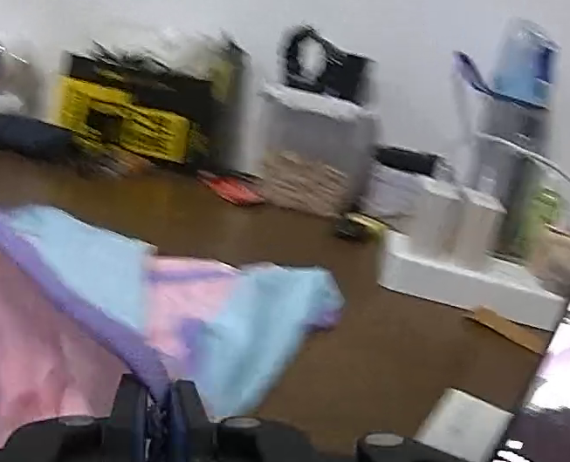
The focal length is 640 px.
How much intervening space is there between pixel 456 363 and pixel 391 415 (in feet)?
0.313

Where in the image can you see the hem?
(19, 241)

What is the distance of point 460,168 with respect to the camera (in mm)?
720

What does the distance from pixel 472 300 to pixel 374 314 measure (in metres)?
0.095

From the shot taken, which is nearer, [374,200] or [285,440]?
[285,440]

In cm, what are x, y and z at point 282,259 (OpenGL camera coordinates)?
(-0.2, -2.3, -53.9)

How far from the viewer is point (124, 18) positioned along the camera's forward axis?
0.749 m

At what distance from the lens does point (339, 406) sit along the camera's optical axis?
1.131ft

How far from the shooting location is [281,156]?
669mm

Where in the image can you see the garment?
(229, 319)

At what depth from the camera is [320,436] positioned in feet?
1.030

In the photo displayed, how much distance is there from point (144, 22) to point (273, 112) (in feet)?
0.720

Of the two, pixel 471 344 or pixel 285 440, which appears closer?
pixel 285 440

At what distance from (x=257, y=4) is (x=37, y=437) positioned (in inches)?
27.23

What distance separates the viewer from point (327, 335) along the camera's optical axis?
0.422 meters

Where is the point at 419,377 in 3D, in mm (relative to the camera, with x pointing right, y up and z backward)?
(85, -89, -393)

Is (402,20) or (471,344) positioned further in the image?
(402,20)

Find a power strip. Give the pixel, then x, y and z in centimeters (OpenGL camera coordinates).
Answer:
(456, 275), at (13.7, -3.5, -51.0)

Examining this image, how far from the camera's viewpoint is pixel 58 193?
570mm

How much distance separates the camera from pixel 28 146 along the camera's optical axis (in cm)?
65.0
